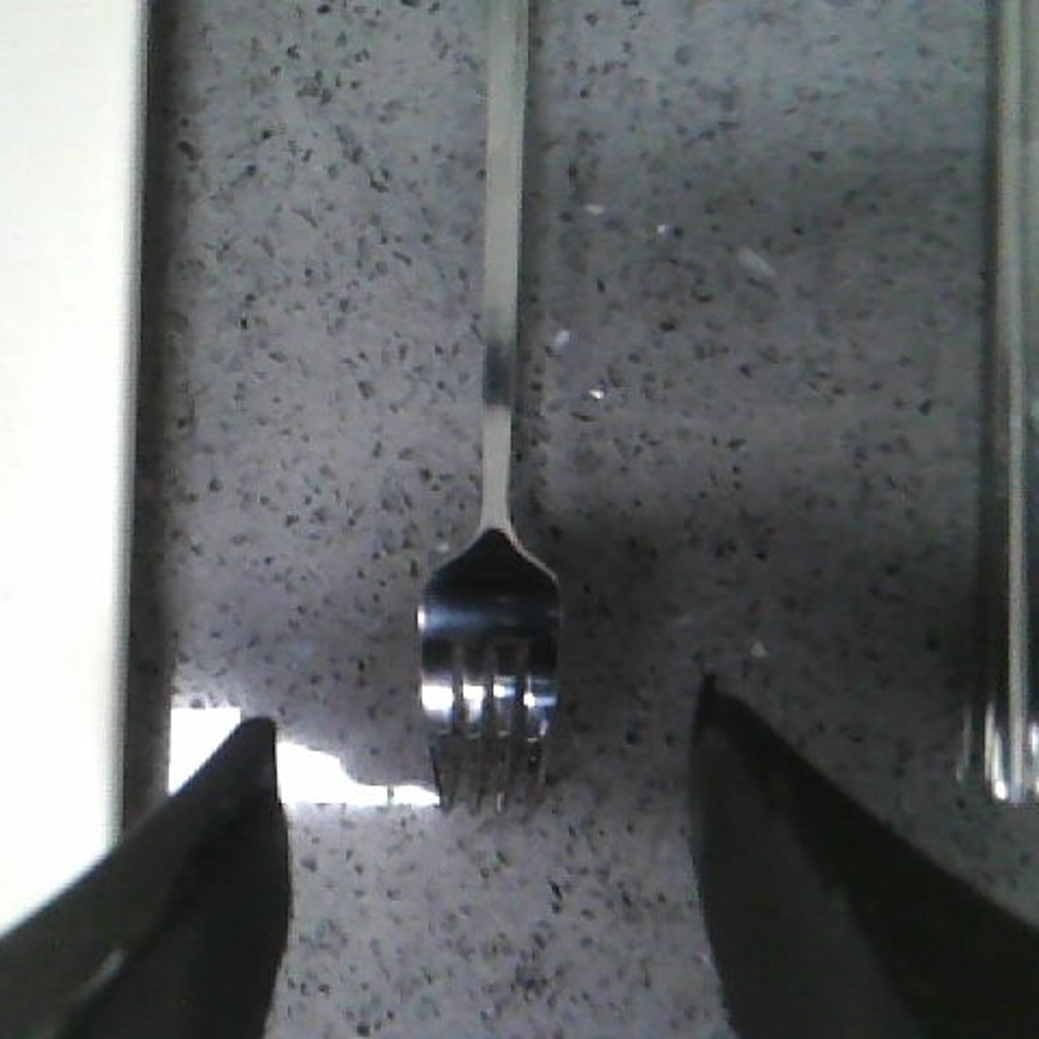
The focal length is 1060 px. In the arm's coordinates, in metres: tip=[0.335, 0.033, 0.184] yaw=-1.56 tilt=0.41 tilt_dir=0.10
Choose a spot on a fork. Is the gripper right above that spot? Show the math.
Fork: pixel (488, 611)
Going straight down, the gripper lands at: (510, 699)
Error right in the picture ≈ -0.004 m
Error up in the picture ≈ 0.015 m
Picture right, in the arm's axes = (cos(yaw), sin(yaw)) = (cos(-1.56), sin(-1.56)) = (0.011, -1.000)
Picture up, in the arm's axes = (-sin(yaw), cos(yaw)) = (1.000, 0.011)
Move = error right × picture right + error up × picture up = -0.004 × (0.011, -1.000) + 0.015 × (1.000, 0.011) = (0.015, 0.004) m
Target = tip + move = (0.335, 0.033) + (0.015, 0.004) = (0.350, 0.037) m
Distance to move = √(0.015² + 0.004²) = 0.016 m
Lined up (within 0.02 m)? 0.016 < 0.02, so yes
